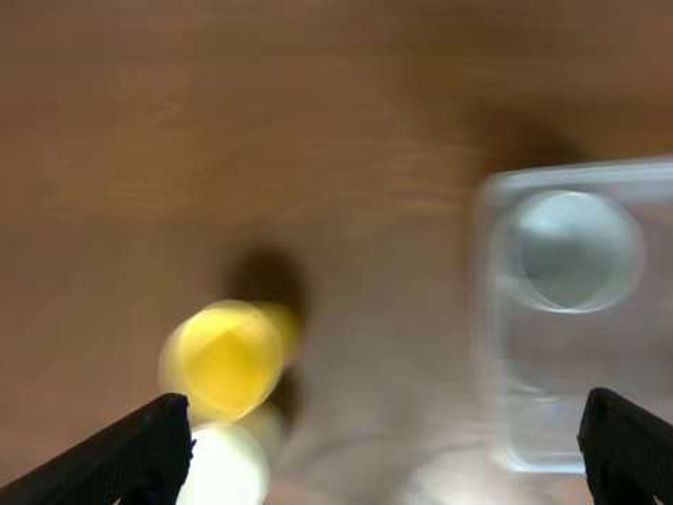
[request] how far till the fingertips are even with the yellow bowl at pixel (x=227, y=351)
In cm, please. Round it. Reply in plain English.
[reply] 19 centimeters.
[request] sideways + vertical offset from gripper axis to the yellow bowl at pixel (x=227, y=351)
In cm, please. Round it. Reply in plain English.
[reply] It's 10 centimeters left and 13 centimeters down in the gripper's frame.
